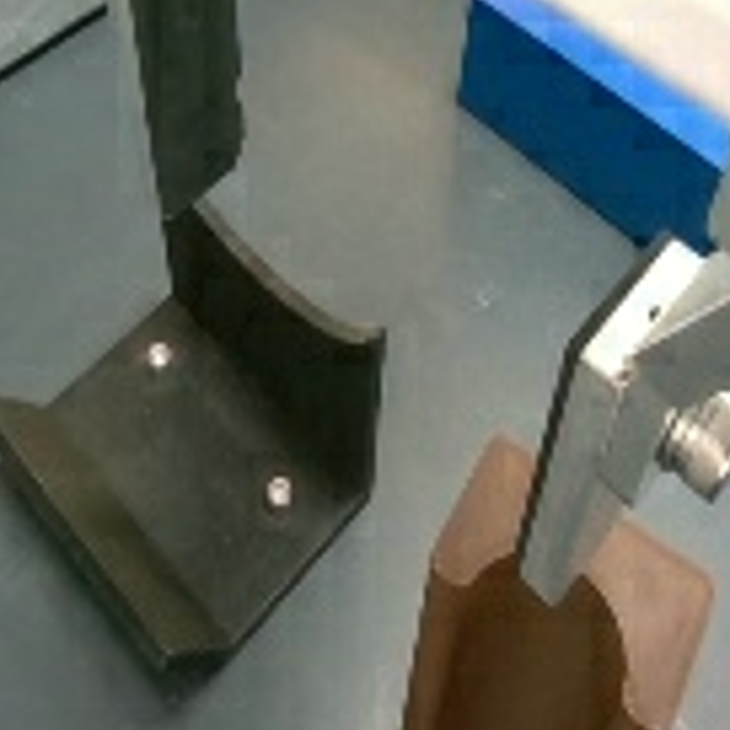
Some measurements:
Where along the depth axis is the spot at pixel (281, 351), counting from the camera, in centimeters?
Roughly 33.0 cm from the viewpoint.
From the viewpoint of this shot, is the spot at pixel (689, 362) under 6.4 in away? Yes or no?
Yes
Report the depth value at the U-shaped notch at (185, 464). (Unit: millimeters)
337 mm or so.
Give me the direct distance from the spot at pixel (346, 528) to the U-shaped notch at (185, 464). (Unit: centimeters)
I'd say 6.8 cm.
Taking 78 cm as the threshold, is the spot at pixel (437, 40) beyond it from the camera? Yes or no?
No
